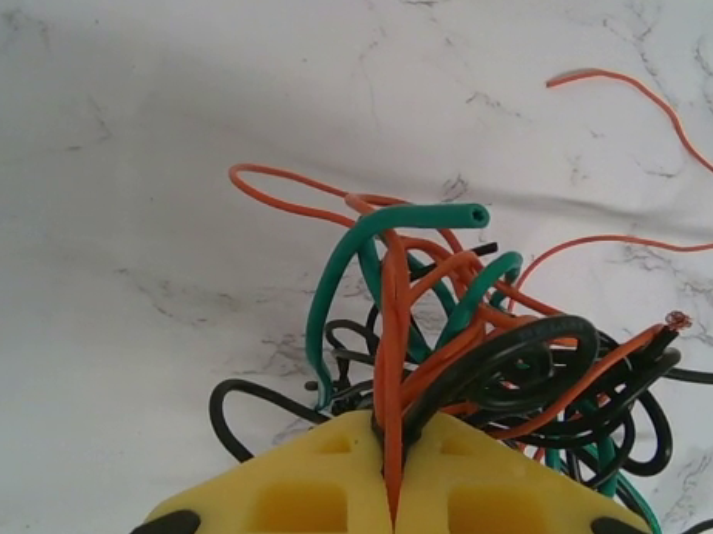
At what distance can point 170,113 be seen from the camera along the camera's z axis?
0.616 ft

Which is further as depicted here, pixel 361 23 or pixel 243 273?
pixel 361 23

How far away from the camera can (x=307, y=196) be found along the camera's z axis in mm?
200

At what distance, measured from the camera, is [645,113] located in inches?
10.03

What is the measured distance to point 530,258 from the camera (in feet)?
0.748

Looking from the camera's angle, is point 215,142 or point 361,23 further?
point 361,23

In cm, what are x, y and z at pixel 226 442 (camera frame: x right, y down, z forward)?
(-3.9, 5.3, 18.4)

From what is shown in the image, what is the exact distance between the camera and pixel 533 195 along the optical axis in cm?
23.1

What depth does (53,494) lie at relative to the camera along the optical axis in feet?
0.553

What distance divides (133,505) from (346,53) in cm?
15.9

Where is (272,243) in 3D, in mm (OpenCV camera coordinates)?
(-27, -8, 195)

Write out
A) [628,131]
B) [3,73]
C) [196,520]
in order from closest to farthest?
[196,520] → [3,73] → [628,131]

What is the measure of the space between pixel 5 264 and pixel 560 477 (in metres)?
0.158

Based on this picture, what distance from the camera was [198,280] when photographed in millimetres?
186

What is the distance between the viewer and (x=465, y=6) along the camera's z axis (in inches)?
8.96

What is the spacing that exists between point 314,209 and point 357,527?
0.145m

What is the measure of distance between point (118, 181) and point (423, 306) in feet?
0.349
